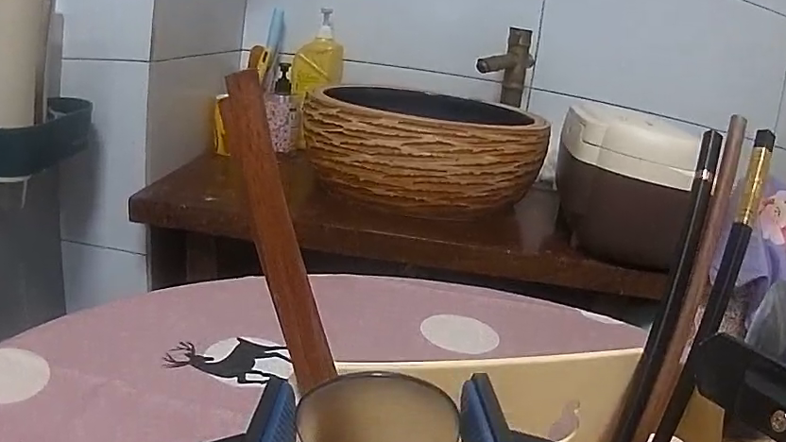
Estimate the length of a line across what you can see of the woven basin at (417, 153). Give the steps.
Real span: about 34.3 cm
Edges: (304, 138), (539, 169)
Span in pixels = sqrt((539 - 304)^2 + (169 - 138)^2) = 237 px
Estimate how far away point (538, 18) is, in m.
1.058
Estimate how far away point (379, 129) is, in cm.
73.7
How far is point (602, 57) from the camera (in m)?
1.072
